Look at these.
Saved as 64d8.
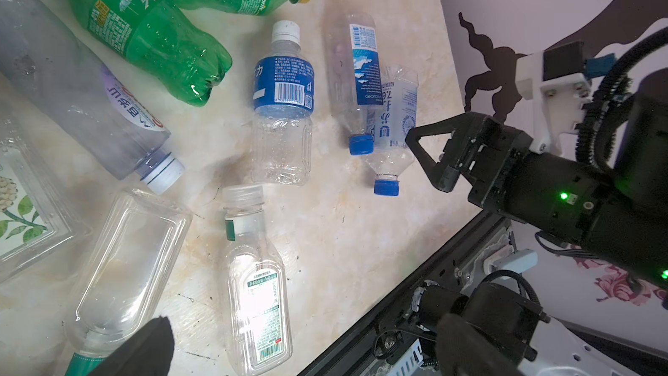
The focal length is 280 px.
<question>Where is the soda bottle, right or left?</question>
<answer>left</answer>
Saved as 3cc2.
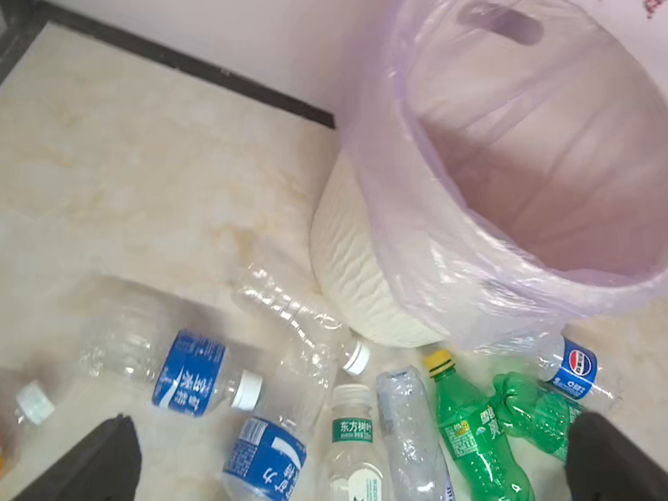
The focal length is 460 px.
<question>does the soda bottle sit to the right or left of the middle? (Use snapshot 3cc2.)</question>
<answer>right</answer>
